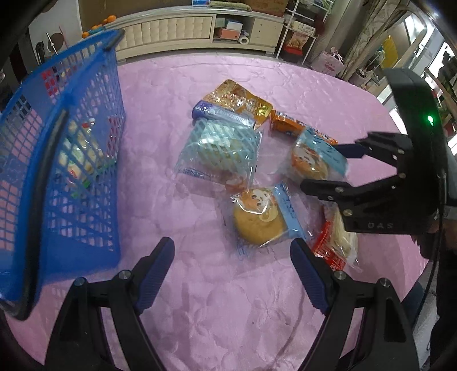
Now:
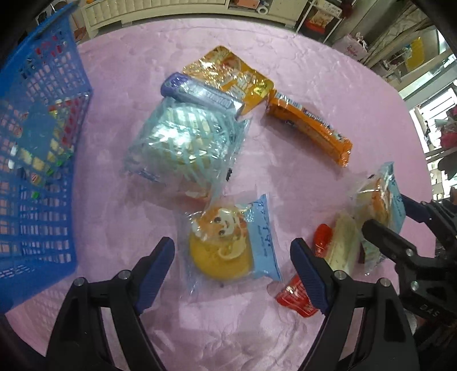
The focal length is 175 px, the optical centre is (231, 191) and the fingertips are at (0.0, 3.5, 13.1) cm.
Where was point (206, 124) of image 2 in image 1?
[237, 132]
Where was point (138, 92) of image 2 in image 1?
[169, 115]
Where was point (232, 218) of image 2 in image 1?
[264, 194]
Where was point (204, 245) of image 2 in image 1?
[247, 215]
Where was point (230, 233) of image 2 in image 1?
[265, 204]
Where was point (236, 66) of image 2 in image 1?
[242, 95]
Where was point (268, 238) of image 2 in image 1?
[291, 206]
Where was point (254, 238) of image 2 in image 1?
[282, 206]
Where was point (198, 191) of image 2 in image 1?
[236, 179]
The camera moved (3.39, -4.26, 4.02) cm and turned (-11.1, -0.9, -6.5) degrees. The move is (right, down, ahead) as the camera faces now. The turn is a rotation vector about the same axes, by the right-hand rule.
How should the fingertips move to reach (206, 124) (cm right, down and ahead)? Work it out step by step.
In image 1: (237, 132)
Lens distortion: small
With the camera's turn undone = (237, 132) rotated by (11.1, 0.9, 6.5) degrees = (250, 92)
Shift in x = 250 - 206 = 44 px
Pixels from centre = 250 - 231 = 19 px
Depth = (focal length * move right - pixels from centre * move ahead) / shift = (175 * 3.39 - 19 * 4.02) / 44 = (593.25 - 76.38) / 44 = 516.87 / 44 = 11.7 cm
Right of the camera: about -1.8 cm
Down from the camera: about -4.8 cm
From the fingertips = (right, down, depth) - fingertips = (-1.8, -4.8, 11.7) - (0.0, 3.5, 13.1) = (-1.8, -8.3, -1.4) cm
Would closing now pinch that exact spot? no
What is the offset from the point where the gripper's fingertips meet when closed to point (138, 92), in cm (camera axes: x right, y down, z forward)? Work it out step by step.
In image 1: (169, 115)
Lens distortion: too large to triangulate
Estimated depth: about 14.6 cm
Right of the camera: about -9.9 cm
Down from the camera: about -10.5 cm
From the fingertips = (right, down, depth) - fingertips = (-9.9, -10.5, 14.6) - (0.0, 3.5, 13.1) = (-9.9, -14.0, 1.5) cm
Would closing now pinch that exact spot? no
